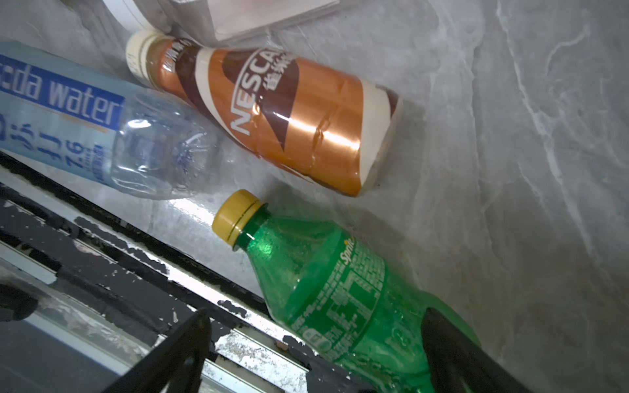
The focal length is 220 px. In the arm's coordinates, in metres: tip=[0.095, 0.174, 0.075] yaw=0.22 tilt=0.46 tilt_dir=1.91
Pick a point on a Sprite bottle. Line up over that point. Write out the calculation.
Sprite bottle: pixel (326, 296)
Spot straight below the gripper: (312, 311)
Error right in the picture ≈ 0.007 m
Error up in the picture ≈ 0.007 m
Picture right, in the arm's axes = (cos(yaw), sin(yaw)) = (cos(0.22), sin(0.22)) = (0.976, 0.218)
Picture up, in the arm's axes = (-sin(yaw), cos(yaw)) = (-0.218, 0.976)
Move = error right × picture right + error up × picture up = 0.007 × (0.976, 0.218) + 0.007 × (-0.218, 0.976) = (0.005, 0.008) m
Goal = tip + move = (0.095, 0.174) + (0.005, 0.008) = (0.100, 0.182) m
Length of the move = √(0.005² + 0.008²) = 0.009 m
Already lined up (within 0.02 m)? 0.009 < 0.02, so yes
